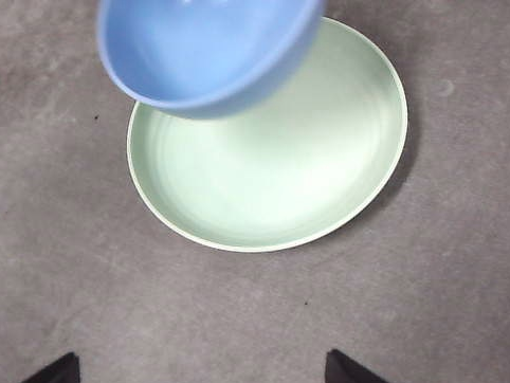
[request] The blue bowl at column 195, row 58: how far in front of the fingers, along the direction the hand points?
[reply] Something like 23.5 cm.
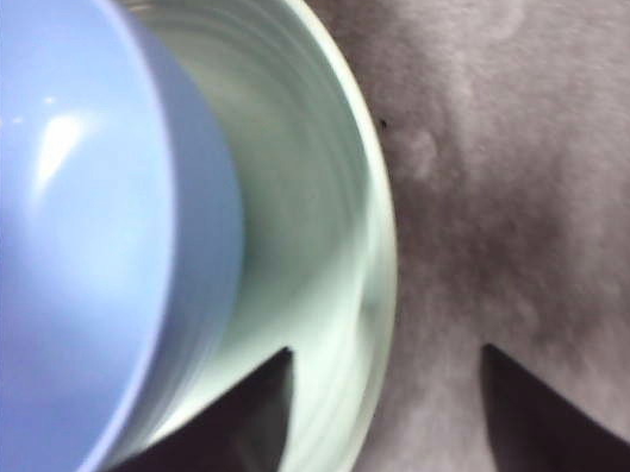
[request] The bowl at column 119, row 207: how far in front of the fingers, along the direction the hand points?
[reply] Something like 6.6 cm.
